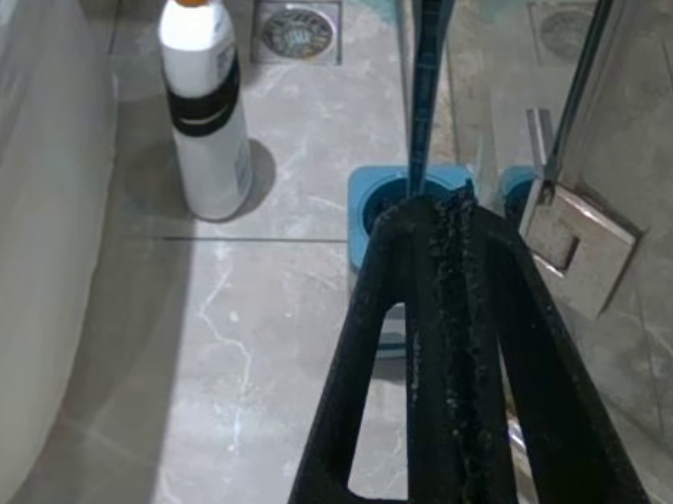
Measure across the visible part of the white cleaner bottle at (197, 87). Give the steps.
True size ≈ 5.6 cm
Opposite edges: (167, 92), (238, 82)
Apparent size = √((238 − 167)² + (92 − 82)²) = 72 px
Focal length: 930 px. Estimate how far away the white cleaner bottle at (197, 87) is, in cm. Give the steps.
Depth = focal length × true size ÷ apparent size = 930 × 5.6 ÷ 72 = 72.3 cm
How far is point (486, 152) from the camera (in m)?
0.822
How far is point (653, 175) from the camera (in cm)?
45.3
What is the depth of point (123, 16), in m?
0.969
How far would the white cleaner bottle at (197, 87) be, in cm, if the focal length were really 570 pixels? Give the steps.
Depth = focal length × true size ÷ apparent size = 570 × 5.6 ÷ 72 = 44.3 cm
